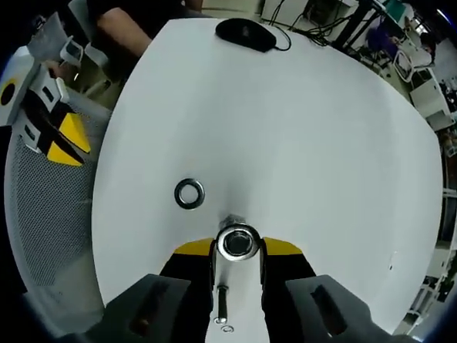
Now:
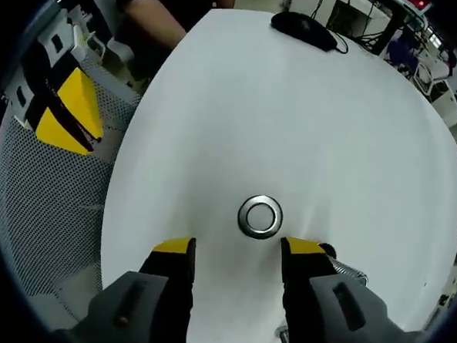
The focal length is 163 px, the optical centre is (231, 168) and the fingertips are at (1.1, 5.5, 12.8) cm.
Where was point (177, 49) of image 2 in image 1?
[138, 66]
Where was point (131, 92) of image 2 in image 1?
[105, 109]
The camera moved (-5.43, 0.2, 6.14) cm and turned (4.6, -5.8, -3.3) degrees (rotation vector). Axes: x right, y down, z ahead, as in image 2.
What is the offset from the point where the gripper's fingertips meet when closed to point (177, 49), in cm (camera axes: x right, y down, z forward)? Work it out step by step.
Same point in image 1: (138, 66)
Lens distortion: too large to triangulate
Depth: about 18.1 cm
Right of the camera: about -7.9 cm
Down from the camera: about -17.2 cm
From the fingertips = (right, down, depth) - fingertips = (-7.9, -17.2, 18.1) - (1.1, 5.5, 12.8) = (-9.0, -22.7, 5.3) cm
Between the fingers? no
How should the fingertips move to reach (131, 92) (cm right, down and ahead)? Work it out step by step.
Same point in image 1: (105, 109)
Lens distortion: too large to triangulate
Depth: about 15.3 cm
Right of the camera: about -12.0 cm
Down from the camera: about -9.0 cm
From the fingertips = (right, down, depth) - fingertips = (-12.0, -9.0, 15.3) - (1.1, 5.5, 12.8) = (-13.1, -14.5, 2.5) cm
Between the fingers? no
